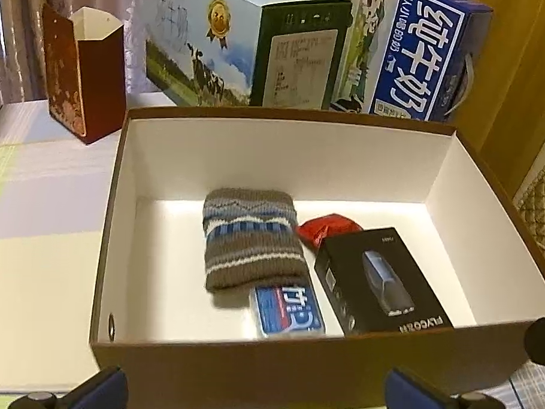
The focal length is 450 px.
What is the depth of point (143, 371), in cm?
25.0
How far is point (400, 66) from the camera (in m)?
0.52
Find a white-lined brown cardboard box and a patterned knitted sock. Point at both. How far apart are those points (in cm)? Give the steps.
White-lined brown cardboard box: pixel (187, 347), depth ≈ 23.3 cm
Patterned knitted sock: pixel (254, 247), depth ≈ 37.8 cm
Difference across the image ≈ 6.8 cm
Depth difference = 37.8 - 23.3 = 14.5 cm
Distance = √(difference across the image² + depth difference²) = √(6.8² + 14.5²) = 16.0 cm
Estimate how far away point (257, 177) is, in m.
0.46
